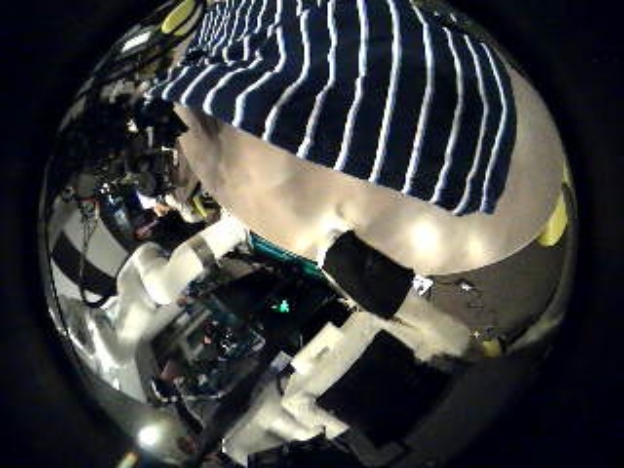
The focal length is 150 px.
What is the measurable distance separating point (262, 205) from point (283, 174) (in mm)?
80

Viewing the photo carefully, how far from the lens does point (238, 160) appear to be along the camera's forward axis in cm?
21.9

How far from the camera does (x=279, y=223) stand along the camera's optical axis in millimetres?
248

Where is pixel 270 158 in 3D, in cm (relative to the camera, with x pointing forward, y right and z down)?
(18.8, -5.1, -9.9)

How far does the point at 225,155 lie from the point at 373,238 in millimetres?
281

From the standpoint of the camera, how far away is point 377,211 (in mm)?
154

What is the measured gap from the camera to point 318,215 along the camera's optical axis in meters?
0.198

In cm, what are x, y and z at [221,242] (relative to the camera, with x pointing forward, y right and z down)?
(36.8, -23.4, 3.4)

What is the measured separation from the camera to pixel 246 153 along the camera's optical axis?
0.203m

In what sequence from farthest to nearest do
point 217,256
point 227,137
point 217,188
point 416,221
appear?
1. point 217,256
2. point 217,188
3. point 227,137
4. point 416,221

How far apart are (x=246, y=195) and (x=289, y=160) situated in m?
0.122

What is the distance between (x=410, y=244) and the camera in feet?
0.494

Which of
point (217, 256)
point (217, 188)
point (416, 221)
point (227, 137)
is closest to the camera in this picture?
point (416, 221)

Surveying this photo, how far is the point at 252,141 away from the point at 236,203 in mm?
141

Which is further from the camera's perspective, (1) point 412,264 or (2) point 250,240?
(2) point 250,240

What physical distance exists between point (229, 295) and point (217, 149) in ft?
1.204

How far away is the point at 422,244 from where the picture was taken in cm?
14.2

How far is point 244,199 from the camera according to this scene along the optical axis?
0.871 feet

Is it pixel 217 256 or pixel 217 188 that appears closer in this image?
pixel 217 188

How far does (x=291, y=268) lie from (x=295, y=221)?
0.218 metres

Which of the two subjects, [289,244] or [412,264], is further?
[289,244]

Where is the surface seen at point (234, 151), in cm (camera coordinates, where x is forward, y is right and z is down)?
(21.2, -12.0, -13.3)

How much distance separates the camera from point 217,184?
29.0 cm
